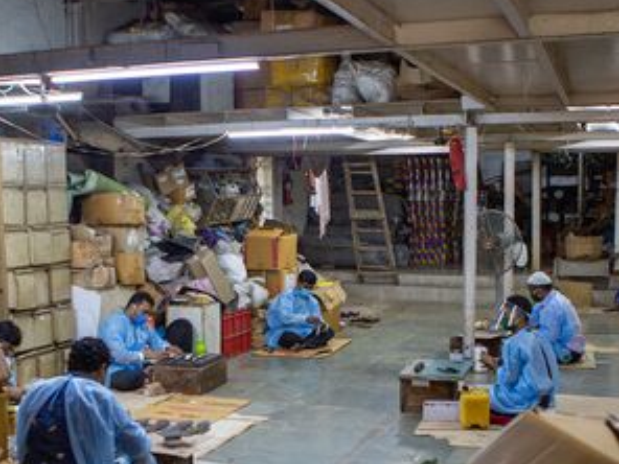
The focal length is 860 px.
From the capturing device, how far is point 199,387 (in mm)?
9132

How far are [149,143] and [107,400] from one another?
7894 mm

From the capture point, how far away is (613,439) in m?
2.28

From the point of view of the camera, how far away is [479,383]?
8.44 meters

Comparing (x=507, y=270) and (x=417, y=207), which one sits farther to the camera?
(x=417, y=207)

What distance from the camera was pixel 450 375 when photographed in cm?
833

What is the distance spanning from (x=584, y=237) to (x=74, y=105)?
10.5 m

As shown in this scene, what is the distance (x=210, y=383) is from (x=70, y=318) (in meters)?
1.99

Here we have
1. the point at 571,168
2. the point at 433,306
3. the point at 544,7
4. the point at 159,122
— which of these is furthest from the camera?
the point at 571,168

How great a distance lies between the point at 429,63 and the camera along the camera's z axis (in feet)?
20.7

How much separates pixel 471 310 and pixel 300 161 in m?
8.53

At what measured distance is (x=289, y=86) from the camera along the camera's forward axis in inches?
408

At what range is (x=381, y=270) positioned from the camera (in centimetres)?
1809

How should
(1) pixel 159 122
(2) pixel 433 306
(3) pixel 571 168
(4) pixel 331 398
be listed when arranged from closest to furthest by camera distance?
(4) pixel 331 398, (1) pixel 159 122, (2) pixel 433 306, (3) pixel 571 168

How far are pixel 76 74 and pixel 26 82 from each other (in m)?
0.88

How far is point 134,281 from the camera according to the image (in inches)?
427

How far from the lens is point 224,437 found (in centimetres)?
741

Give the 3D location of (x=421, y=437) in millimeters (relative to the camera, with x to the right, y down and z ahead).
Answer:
(982, 1811, 7448)

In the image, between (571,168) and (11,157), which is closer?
(11,157)

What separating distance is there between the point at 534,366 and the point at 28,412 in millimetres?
4249

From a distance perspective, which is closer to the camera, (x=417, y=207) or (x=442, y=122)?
(x=442, y=122)

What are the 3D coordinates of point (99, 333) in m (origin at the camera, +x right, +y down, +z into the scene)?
(-2.50, 1.21, 10.10)

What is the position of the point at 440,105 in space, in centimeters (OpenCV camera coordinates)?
(131, -126, 886)
